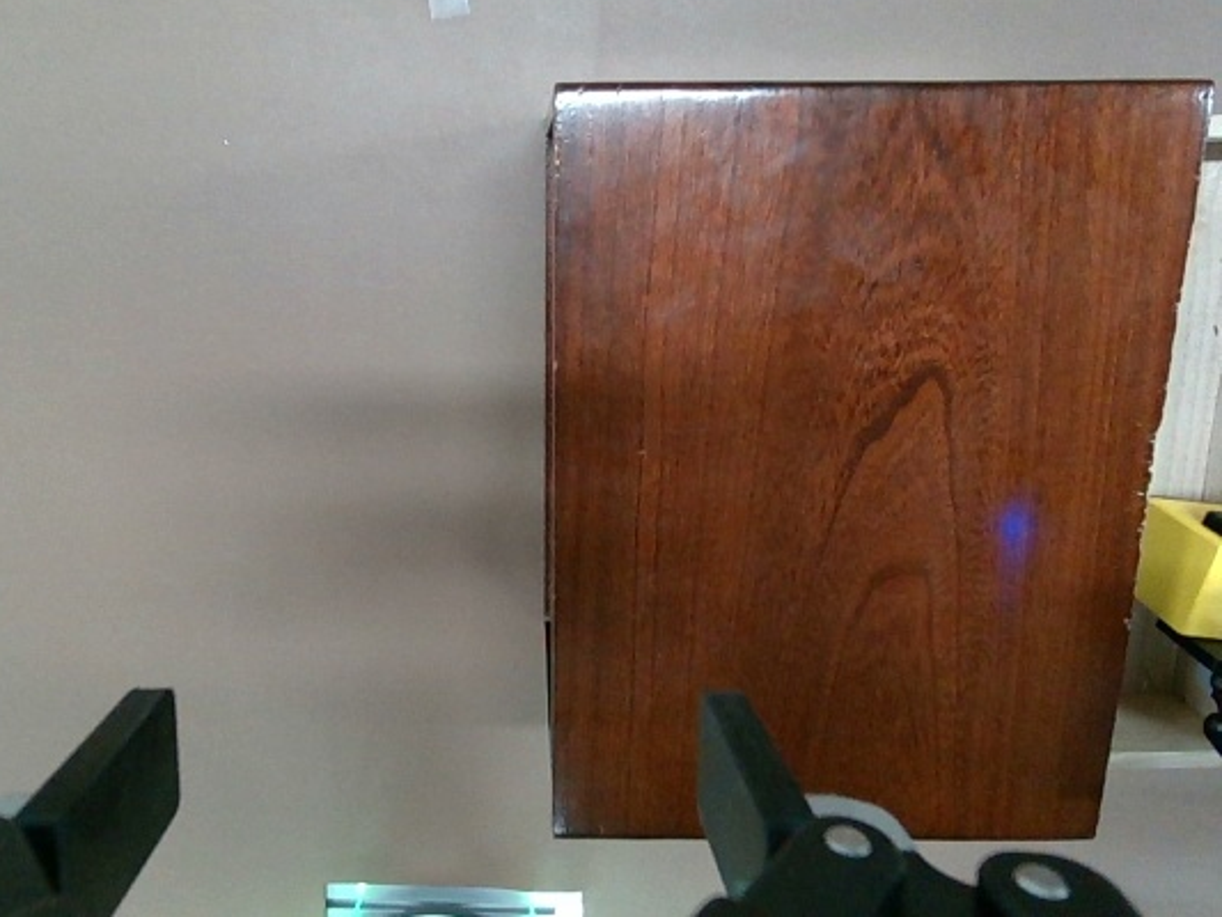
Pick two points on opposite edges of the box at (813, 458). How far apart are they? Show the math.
Physical size ≈ 25.6 cm
Opposite edges: (547, 457), (1150, 461)
Size in the image = √((1150 − 547)² + (461 − 457)²) = 603 px
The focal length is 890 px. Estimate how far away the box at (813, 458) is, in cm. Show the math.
Distance = focal length × physical size / size in the image = 890 × 25.6 / 603 = 37.8 cm
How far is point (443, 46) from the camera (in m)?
0.542
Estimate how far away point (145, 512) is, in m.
0.612
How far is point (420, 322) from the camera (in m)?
0.579
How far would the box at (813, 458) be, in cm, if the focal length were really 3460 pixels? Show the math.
Distance = focal length × physical size / size in the image = 3460 × 25.6 / 603 = 146.9 cm
